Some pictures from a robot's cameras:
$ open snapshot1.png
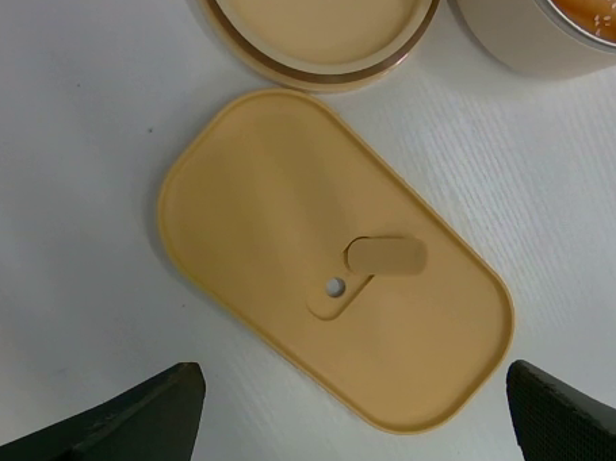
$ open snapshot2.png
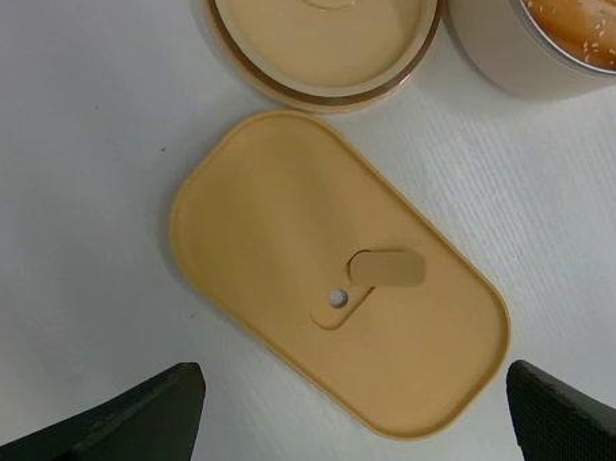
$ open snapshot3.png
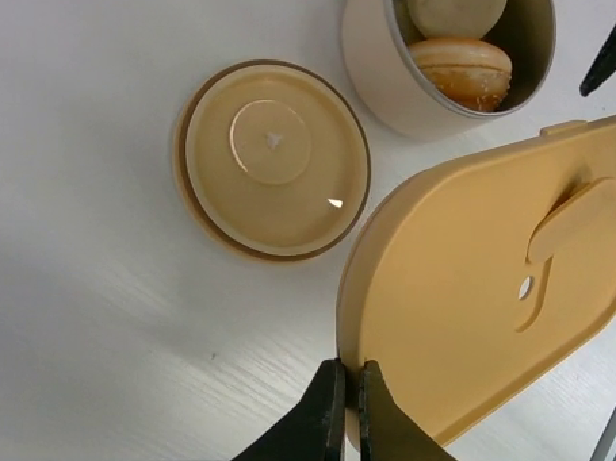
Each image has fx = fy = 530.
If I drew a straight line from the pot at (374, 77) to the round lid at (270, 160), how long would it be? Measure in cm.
7.7 cm
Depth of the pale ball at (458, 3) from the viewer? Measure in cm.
30.9 cm
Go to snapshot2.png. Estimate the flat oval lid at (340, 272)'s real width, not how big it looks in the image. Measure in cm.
10.3 cm
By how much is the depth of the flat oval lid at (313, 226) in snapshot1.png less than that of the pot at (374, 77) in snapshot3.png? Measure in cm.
4.8 cm
